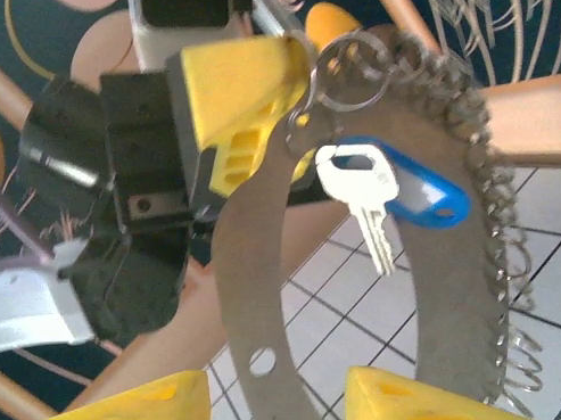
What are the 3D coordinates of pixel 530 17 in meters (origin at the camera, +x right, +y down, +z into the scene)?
(0.256, -0.196, 0.470)

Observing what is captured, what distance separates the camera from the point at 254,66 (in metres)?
0.136

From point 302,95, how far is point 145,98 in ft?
0.284

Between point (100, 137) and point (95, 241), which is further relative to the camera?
point (95, 241)

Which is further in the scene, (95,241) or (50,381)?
(50,381)

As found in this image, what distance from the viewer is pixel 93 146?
24.8cm

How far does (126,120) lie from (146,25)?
0.044 meters

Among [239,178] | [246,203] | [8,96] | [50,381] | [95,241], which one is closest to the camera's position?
[246,203]

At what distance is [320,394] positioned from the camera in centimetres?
53.9

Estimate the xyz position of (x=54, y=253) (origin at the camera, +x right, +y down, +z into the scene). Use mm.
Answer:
(-149, 28, 289)

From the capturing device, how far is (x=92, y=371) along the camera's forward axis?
0.757 metres

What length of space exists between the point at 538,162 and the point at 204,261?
1.772 ft

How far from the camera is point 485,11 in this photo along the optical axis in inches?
19.82

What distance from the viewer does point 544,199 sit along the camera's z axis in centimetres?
53.3

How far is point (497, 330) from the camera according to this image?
0.537 ft

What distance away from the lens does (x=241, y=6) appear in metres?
0.214

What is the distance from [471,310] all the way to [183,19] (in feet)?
0.560
